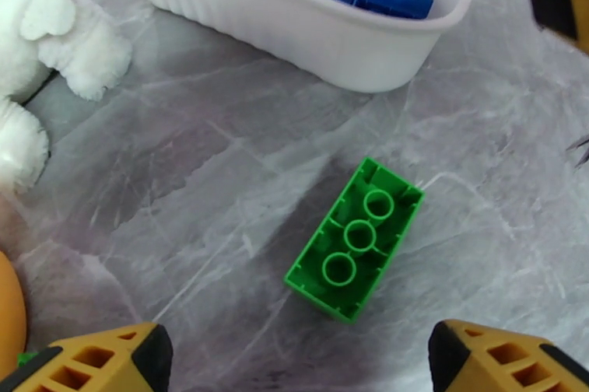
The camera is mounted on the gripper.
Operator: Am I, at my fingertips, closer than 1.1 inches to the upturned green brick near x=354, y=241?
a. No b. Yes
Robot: a
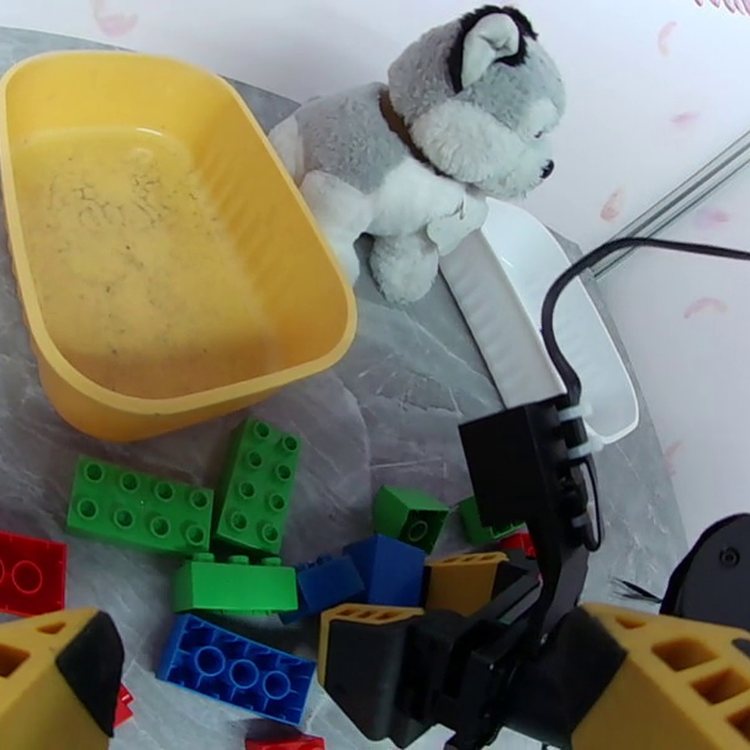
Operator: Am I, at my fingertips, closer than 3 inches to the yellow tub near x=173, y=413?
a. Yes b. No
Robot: b
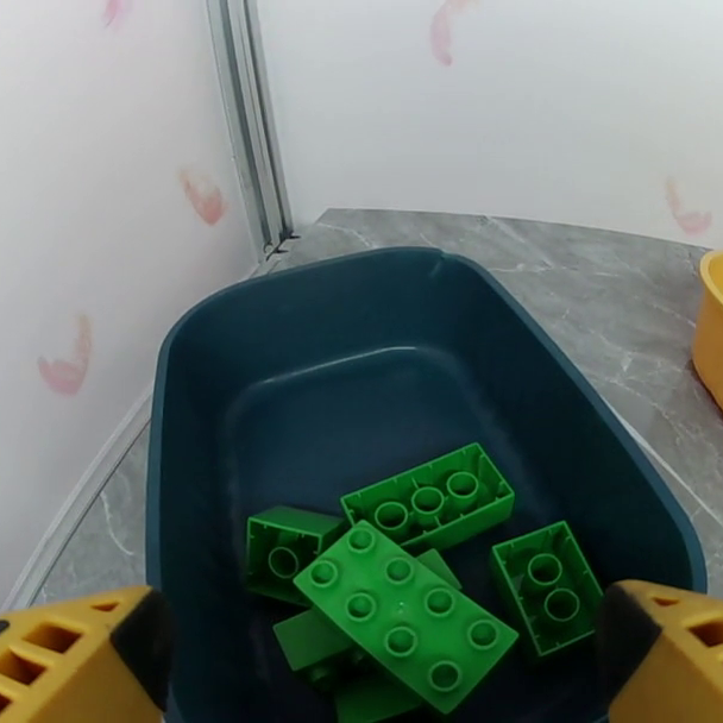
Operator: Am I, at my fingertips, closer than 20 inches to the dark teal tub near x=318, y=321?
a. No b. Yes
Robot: b
